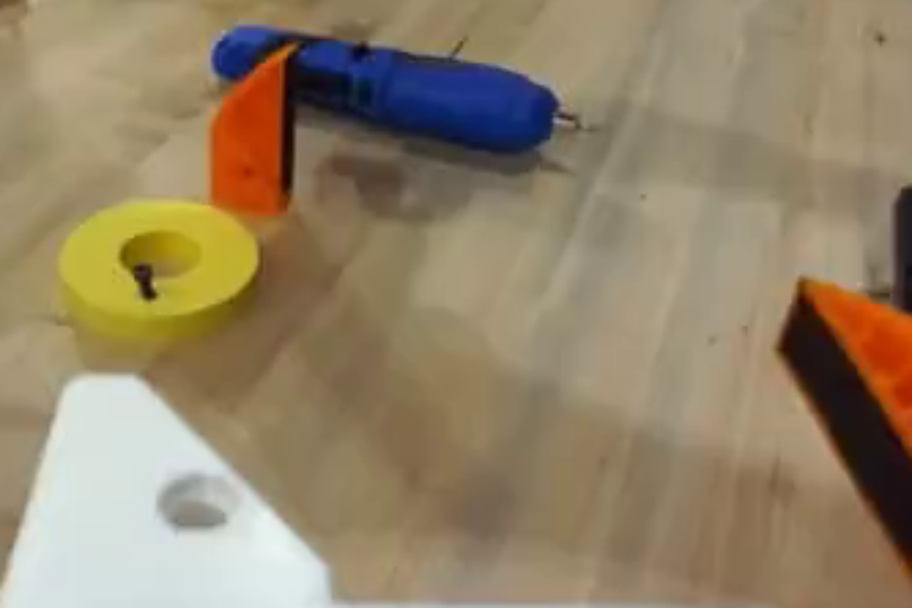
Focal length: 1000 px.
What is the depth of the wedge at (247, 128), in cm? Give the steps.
Actual size ≈ 4.2 cm
Edge pixels: (209, 126), (294, 131)
Size in the image = √((294 - 209)² + (131 - 126)²) = 85 px
Distance from the camera = focal length × actual size / size in the image = 1000 × 4.2 / 85 = 49.4 cm
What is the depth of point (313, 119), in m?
0.590
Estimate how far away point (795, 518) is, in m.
0.361
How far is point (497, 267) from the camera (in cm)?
47.7
